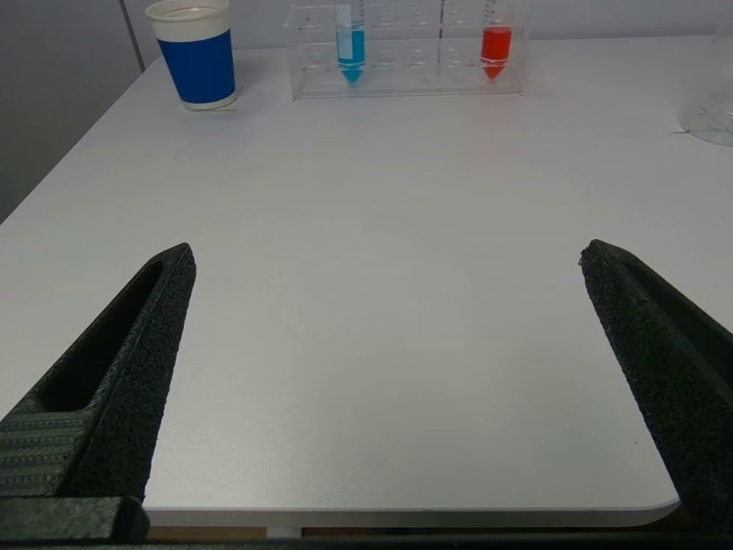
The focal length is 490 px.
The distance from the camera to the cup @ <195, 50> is 46.2 centimeters.
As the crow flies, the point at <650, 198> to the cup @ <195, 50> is 41.6 centimeters.
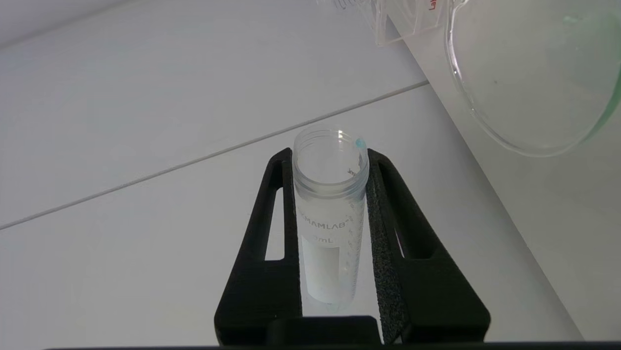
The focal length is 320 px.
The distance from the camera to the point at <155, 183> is 43.3 centimeters.
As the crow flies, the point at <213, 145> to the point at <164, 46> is 21.5 centimeters.
